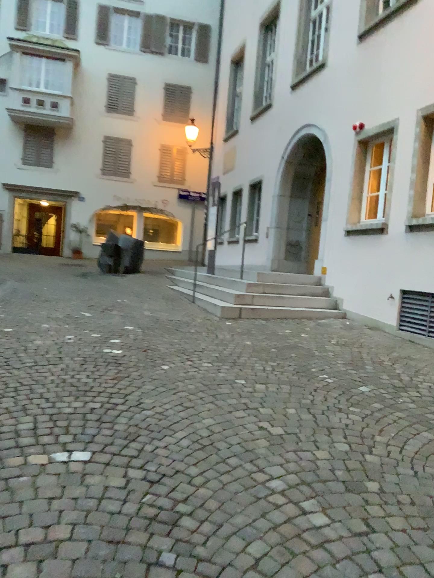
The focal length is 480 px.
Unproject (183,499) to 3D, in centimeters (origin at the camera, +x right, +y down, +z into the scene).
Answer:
(-16, 104, 229)

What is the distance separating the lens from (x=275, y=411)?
3463mm

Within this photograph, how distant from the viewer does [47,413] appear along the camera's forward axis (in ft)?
10.2

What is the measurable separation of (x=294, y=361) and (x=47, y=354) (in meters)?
2.35

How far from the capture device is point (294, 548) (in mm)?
2010

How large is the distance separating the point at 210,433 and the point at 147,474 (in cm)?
64

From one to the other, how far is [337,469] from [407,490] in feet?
1.21

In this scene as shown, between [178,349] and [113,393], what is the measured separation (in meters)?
1.36

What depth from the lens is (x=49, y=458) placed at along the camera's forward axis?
253 cm

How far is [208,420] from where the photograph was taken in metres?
3.23

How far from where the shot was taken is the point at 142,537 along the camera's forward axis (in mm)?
1979

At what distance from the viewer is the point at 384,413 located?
3.57 m

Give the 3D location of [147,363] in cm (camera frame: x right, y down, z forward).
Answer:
(-63, 74, 436)

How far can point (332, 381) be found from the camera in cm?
421

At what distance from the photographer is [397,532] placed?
2162 mm

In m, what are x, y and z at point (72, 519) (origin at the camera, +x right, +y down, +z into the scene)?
(-0.62, 1.02, 2.05)

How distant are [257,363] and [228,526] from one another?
2537mm
